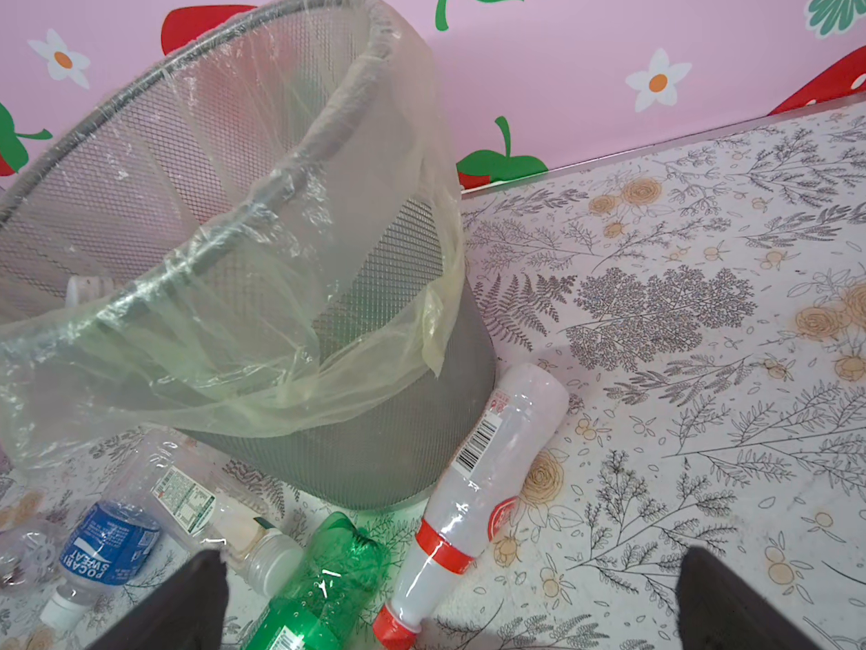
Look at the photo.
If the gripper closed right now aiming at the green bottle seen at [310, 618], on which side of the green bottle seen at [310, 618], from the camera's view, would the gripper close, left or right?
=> right
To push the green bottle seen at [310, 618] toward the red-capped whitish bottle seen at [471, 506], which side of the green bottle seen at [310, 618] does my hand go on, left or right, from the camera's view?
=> left
